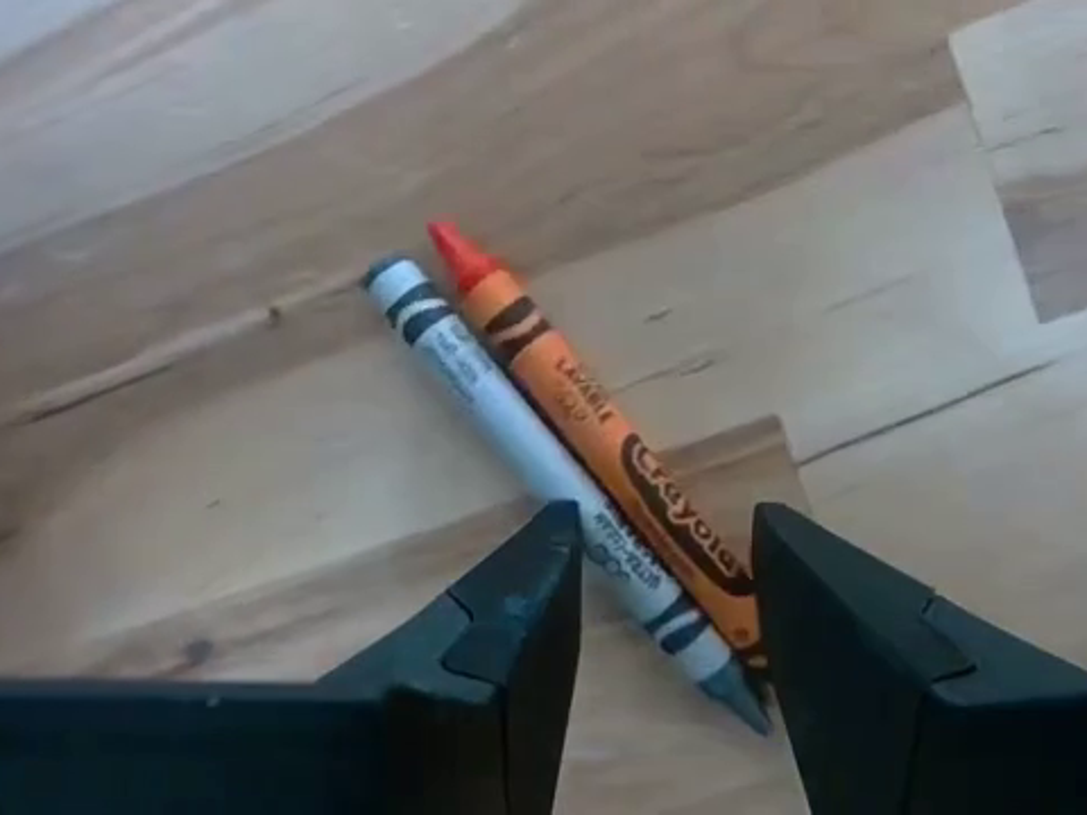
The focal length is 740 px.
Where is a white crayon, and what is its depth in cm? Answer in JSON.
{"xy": [420, 315], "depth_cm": 11.0}
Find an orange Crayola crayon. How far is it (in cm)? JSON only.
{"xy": [501, 313], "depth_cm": 10.9}
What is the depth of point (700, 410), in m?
0.11
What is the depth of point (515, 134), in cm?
10.9
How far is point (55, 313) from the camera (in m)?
0.12
